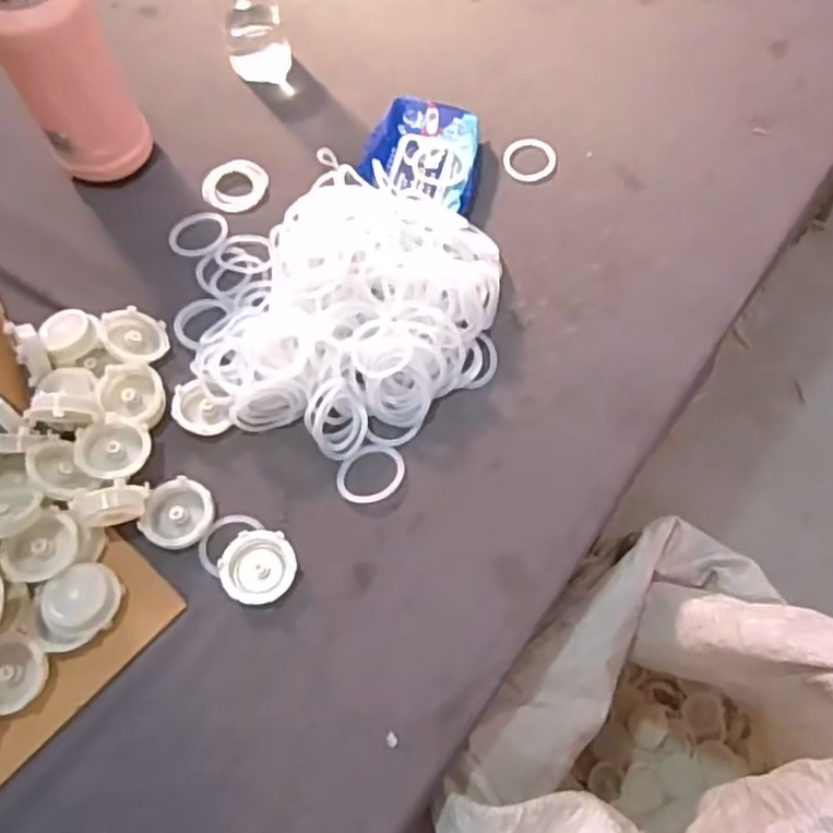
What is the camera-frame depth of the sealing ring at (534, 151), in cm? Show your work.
Edge pixels: (501, 162), (557, 162)
Actual span across the view ≈ 6.2 cm
Span in pixels = 557 − 501 = 56 px
Focal length ≈ 740 px
Distance from the camera = focal length × actual span / span in pixels = 740 × 6.2 / 56 = 81.9 cm
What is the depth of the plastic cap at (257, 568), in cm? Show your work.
Edge pixels: (217, 568), (298, 568)
Actual span across the view ≈ 6.5 cm
Span in pixels = 298 − 217 = 81 px
Distance from the camera = focal length × actual span / span in pixels = 740 × 6.5 / 81 = 59.4 cm
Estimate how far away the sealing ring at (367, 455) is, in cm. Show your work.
Edge pixels: (336, 475), (406, 475)
Actual span across the view ≈ 6.1 cm
Span in pixels = 406 − 336 = 70 px
Distance from the camera = focal length × actual span / span in pixels = 740 × 6.1 / 70 = 64.5 cm
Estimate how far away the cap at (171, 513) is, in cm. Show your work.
Edge pixels: (138, 519), (215, 519)
Actual span across the view ≈ 6.5 cm
Span in pixels = 215 − 138 = 77 px
Distance from the camera = focal length × actual span / span in pixels = 740 × 6.5 / 77 = 62.5 cm
